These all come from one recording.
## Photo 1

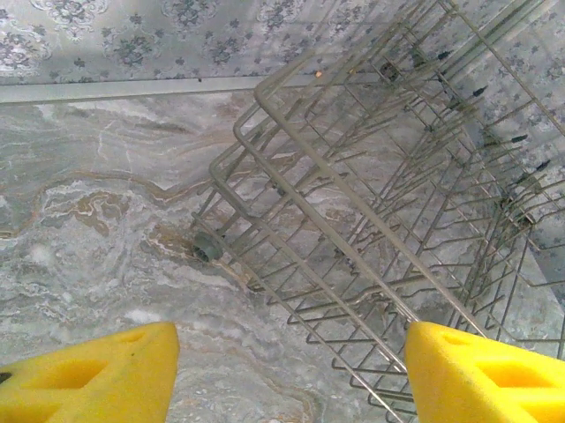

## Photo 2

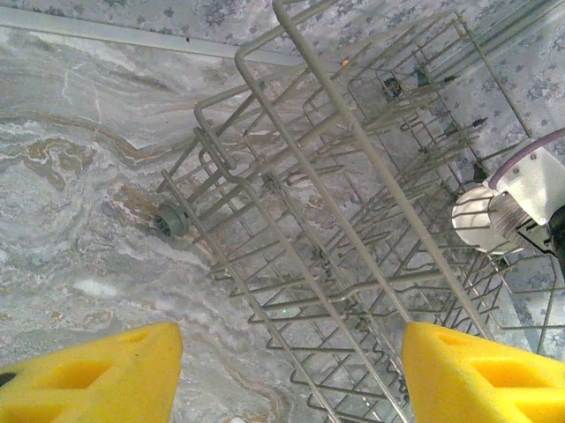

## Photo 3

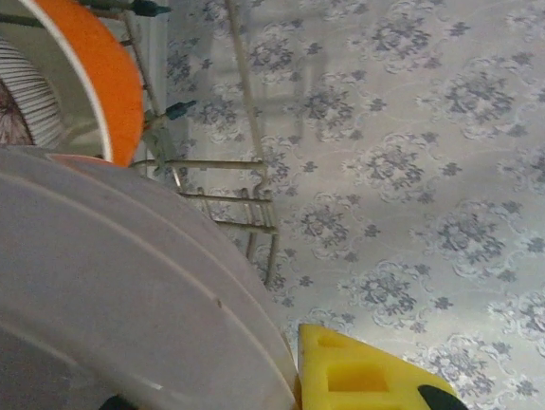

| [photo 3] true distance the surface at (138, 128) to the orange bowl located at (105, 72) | 0.035 m |
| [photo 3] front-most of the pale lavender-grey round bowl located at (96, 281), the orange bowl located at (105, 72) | The pale lavender-grey round bowl |
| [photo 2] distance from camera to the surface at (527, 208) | 0.358 m |
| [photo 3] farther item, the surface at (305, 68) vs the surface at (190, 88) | The surface at (190, 88) |
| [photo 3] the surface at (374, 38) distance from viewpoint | 0.335 m |
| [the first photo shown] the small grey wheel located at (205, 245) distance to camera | 0.360 m |
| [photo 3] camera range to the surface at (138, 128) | 0.196 m |
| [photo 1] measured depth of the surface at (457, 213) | 0.601 m |
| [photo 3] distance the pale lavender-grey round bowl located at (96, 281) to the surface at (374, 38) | 0.349 m |
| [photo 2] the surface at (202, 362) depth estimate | 0.317 m |
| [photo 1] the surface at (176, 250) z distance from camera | 0.378 m |
